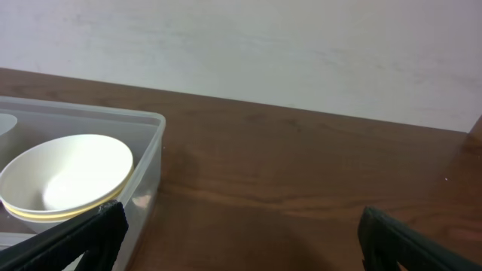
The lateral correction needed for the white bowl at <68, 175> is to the left.
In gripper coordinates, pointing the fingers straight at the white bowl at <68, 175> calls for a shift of 7.6 inches to the left and 3.3 inches down.
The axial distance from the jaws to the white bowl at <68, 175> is 6.1 inches.
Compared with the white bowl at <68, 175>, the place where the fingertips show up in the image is lower.
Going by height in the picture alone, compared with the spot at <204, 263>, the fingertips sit higher.
